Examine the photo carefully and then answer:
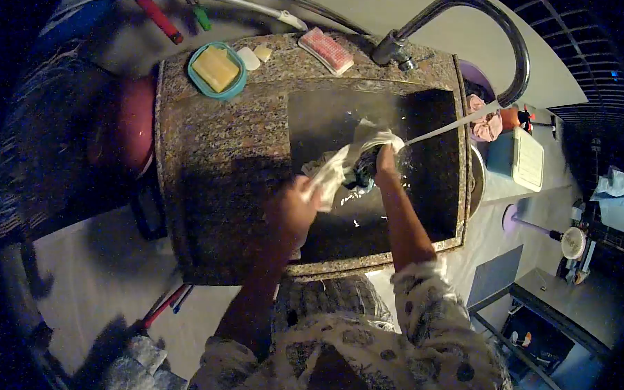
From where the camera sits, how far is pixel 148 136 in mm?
455

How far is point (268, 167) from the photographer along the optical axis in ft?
1.687

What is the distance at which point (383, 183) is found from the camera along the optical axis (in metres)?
0.475

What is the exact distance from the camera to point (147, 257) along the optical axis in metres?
0.491

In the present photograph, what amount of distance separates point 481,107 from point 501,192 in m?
0.617

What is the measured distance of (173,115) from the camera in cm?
41.4

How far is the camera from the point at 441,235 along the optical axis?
548mm

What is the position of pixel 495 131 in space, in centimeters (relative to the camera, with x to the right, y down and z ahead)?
(81.0, -29.2, 65.6)

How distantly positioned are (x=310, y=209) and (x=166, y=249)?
0.431m

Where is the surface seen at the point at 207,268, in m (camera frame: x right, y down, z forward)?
(-0.271, 0.185, 0.480)

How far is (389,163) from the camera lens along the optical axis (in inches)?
19.23

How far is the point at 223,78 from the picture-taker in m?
0.374

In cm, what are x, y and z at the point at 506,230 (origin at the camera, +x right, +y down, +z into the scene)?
(198.6, 35.2, 148.4)

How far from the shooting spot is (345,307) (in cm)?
53.6

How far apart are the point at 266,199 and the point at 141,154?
415 millimetres
